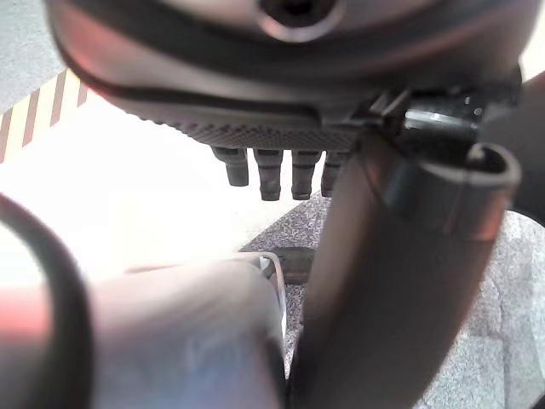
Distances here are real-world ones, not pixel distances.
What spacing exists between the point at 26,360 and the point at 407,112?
7.41 inches

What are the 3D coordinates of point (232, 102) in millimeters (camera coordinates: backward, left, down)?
(-62, 13, -27)

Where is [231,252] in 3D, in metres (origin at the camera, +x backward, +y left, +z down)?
(-0.516, 0.110, 0.076)

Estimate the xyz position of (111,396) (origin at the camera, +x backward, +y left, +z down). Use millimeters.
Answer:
(-83, 57, 59)

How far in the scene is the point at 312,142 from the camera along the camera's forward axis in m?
0.084

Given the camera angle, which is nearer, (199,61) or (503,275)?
(199,61)

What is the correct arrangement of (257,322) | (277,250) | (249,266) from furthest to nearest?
(277,250)
(249,266)
(257,322)

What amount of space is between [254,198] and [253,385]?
453mm

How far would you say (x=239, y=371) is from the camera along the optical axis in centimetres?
9.4

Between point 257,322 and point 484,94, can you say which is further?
point 257,322

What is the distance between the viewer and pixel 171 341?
0.094 meters

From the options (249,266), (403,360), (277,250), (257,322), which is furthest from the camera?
(277,250)

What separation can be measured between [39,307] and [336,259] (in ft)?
0.340

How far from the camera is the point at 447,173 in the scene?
64mm

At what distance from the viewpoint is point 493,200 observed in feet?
0.216

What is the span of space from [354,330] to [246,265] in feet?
0.320

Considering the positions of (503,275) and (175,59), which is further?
(503,275)

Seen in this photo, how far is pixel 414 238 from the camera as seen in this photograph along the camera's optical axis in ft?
0.231

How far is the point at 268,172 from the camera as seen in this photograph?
13.4cm

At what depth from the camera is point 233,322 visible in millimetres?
111

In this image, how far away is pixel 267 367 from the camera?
10.4 cm

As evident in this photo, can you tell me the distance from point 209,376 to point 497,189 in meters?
0.106

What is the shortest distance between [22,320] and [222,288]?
0.237ft
